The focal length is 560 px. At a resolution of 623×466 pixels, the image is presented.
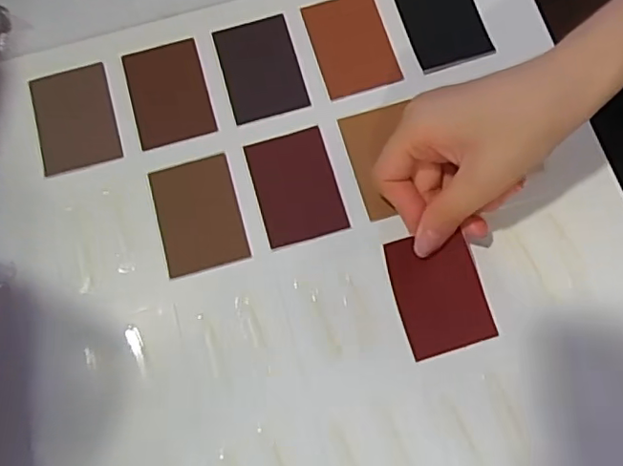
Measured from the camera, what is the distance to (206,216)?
1.099 feet

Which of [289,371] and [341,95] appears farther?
[341,95]

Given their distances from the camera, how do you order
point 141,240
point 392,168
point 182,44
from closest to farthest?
point 392,168 → point 141,240 → point 182,44

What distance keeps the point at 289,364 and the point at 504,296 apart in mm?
125

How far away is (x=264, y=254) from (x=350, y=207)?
0.187ft

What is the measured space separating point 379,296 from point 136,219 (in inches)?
5.89

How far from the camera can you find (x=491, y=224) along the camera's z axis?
0.327 meters

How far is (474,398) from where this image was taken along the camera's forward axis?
301 mm

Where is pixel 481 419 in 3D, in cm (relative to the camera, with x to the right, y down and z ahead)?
(8.9, 9.9, 29.8)

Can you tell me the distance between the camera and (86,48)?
36.6 centimetres

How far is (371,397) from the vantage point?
30.3 centimetres

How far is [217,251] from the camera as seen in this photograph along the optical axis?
0.328m

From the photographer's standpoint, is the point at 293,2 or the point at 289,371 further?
the point at 293,2

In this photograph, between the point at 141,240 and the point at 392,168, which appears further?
the point at 141,240

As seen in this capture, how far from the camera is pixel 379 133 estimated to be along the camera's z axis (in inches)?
13.49

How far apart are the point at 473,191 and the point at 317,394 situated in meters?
0.136

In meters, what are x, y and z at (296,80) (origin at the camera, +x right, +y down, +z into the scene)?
(-0.009, -0.096, 0.354)

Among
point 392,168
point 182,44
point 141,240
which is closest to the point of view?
point 392,168

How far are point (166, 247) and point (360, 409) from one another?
0.143 metres

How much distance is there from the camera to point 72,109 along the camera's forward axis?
1.167 feet

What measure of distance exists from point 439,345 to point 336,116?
14.8 cm

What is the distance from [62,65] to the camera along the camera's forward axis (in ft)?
1.196

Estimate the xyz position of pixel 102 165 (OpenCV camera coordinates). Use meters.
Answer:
(-0.127, -0.041, 0.343)
